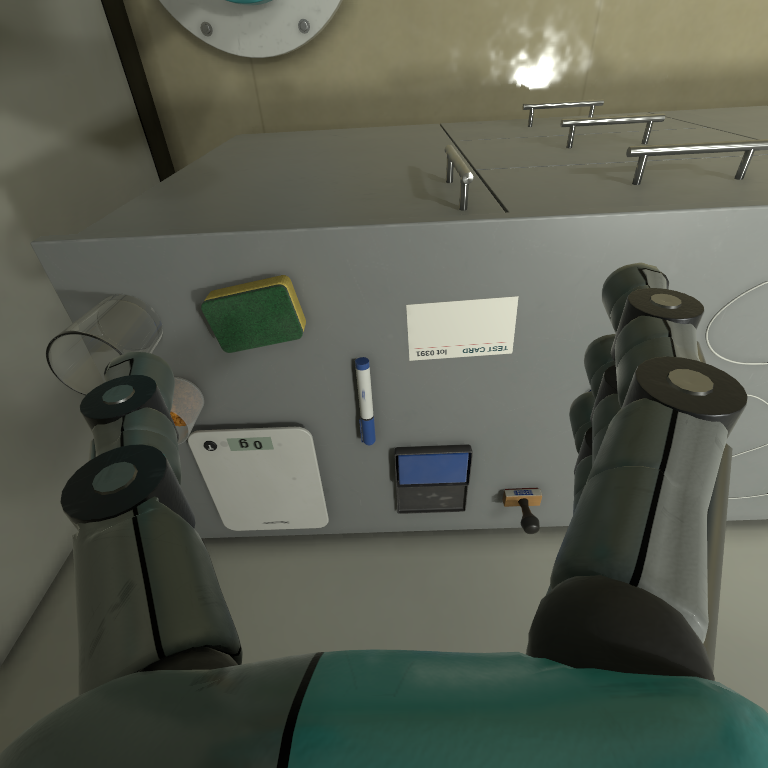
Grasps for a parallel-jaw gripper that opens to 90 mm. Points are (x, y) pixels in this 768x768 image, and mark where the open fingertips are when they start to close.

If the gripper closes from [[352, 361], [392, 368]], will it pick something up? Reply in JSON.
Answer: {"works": false, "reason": "off_balance"}

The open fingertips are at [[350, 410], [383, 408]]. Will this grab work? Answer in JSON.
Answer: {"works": true}

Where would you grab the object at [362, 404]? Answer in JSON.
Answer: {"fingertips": [[351, 401], [380, 400]]}

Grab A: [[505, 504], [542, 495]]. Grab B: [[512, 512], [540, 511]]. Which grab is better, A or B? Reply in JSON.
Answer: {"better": "B", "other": "misses"}

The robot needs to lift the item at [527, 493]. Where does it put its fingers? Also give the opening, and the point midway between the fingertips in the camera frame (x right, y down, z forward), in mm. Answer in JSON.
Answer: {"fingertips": [[509, 517], [545, 509]], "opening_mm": 53, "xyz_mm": [214, 194, 667]}

